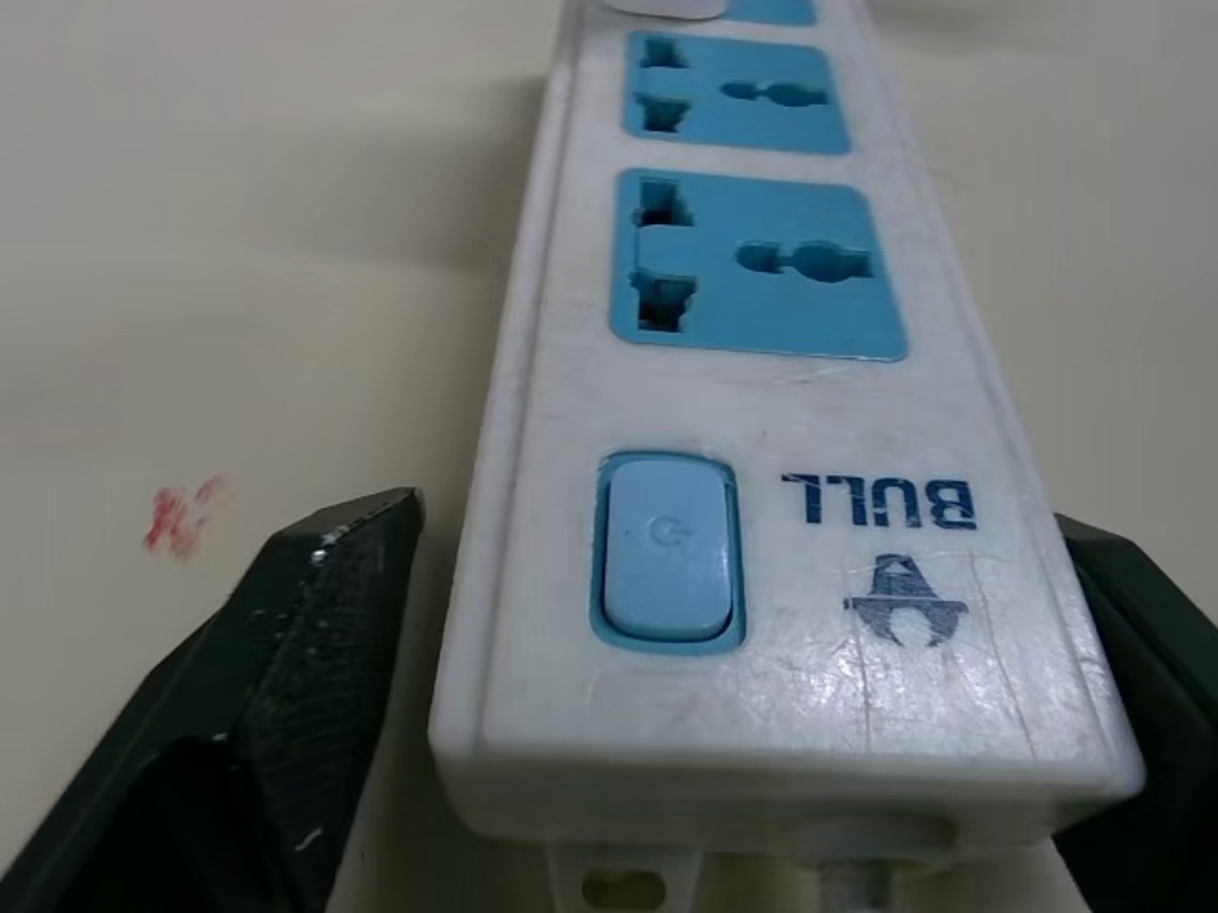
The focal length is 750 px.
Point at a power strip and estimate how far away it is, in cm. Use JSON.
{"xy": [767, 613], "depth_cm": 6.7}
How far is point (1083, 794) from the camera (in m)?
0.061
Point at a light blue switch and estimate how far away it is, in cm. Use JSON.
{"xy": [667, 524], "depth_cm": 7.2}
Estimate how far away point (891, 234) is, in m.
0.103
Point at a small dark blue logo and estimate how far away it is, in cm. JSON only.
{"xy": [899, 584], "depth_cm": 6.9}
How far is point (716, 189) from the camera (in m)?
0.107
